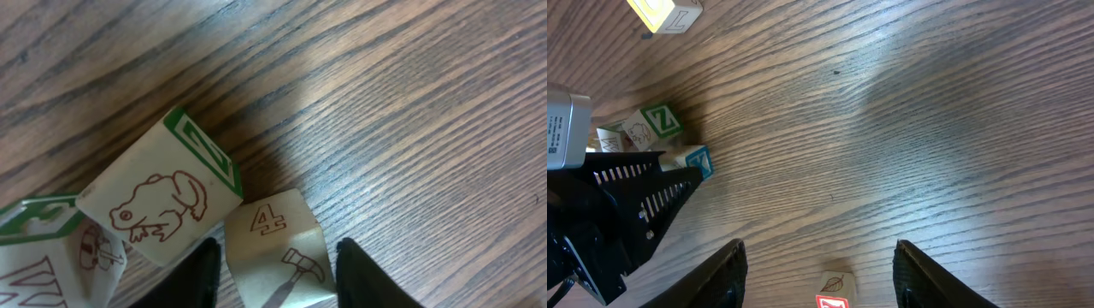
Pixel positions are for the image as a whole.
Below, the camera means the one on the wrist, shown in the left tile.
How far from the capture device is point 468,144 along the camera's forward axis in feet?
0.393

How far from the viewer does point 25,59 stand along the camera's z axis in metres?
0.082

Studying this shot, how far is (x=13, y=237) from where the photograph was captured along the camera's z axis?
71mm

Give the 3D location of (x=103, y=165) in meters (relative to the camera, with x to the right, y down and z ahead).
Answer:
(-0.059, 0.004, 0.095)

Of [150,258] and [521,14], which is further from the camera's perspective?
[521,14]

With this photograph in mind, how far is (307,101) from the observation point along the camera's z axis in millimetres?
101

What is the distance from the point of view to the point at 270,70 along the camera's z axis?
9.5 cm

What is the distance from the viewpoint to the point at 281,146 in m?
0.105

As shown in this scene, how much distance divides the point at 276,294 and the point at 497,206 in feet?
0.393

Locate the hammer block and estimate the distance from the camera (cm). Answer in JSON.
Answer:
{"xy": [278, 243], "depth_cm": 8.3}

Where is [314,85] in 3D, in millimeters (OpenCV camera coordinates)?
(14, -25, 100)

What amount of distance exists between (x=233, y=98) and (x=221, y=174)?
0.032 metres

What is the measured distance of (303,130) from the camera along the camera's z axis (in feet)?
0.342

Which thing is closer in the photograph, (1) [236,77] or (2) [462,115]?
(1) [236,77]

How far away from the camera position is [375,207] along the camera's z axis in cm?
12.2

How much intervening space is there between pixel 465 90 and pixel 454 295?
0.367ft
